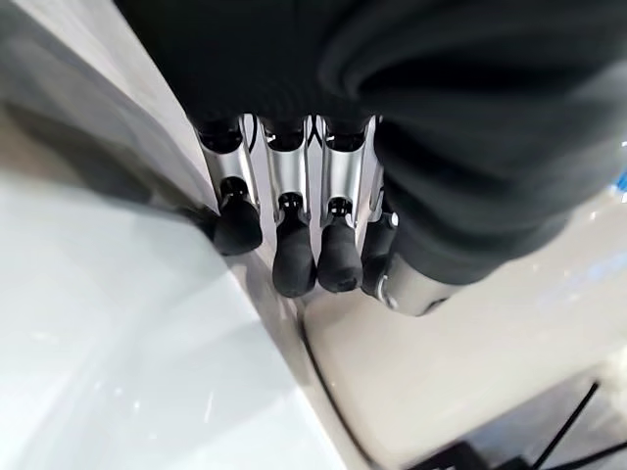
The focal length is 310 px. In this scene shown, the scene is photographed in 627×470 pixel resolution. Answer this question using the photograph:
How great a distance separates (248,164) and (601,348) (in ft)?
0.567

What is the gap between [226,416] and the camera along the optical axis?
7.4 cm

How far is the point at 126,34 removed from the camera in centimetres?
13.7

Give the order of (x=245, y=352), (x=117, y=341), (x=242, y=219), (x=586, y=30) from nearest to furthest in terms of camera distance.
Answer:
(x=586, y=30)
(x=117, y=341)
(x=245, y=352)
(x=242, y=219)

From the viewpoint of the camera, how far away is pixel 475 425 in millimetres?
136

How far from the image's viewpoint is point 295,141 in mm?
113

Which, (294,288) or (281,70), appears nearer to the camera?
(281,70)

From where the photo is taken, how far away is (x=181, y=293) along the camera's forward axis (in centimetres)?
7.9

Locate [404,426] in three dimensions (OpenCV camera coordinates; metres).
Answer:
(0.037, 0.076, 0.133)

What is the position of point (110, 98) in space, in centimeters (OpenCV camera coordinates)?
(-6.5, -4.8, 9.4)

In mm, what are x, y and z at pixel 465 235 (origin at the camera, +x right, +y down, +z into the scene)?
(30, -4, 62)

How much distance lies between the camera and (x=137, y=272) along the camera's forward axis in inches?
2.73

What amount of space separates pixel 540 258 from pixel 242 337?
135 mm

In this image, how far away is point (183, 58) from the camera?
0.208 ft

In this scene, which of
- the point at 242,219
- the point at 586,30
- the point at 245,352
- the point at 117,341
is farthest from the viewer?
the point at 242,219

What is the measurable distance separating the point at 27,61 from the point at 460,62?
8.8 centimetres

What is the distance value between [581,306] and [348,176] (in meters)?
0.122

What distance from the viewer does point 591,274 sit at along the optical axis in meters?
0.138

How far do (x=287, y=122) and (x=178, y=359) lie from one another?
80 millimetres

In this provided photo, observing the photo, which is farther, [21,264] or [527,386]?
[527,386]

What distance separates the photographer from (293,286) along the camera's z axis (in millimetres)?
113

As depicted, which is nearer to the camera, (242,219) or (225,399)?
(225,399)

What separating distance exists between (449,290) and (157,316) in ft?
0.243
